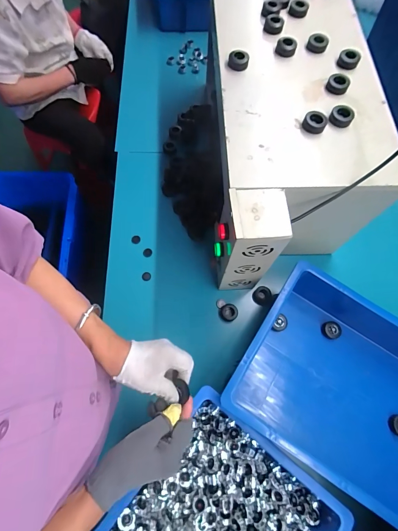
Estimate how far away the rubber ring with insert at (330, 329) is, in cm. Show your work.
Opposite edges: (320, 330), (341, 330)
True size ≈ 4.6 cm
Size in pixels = 341 - 320 = 21 px
Focal length ≈ 290 px
Distance from the camera = focal length × true size / size in pixels = 290 × 4.6 / 21 = 63.5 cm
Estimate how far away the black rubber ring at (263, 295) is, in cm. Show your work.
Opposite edges: (252, 295), (272, 295)
True size ≈ 4.8 cm
Size in pixels = 272 - 252 = 20 px
Distance from the camera = focal length × true size / size in pixels = 290 × 4.8 / 20 = 69.6 cm
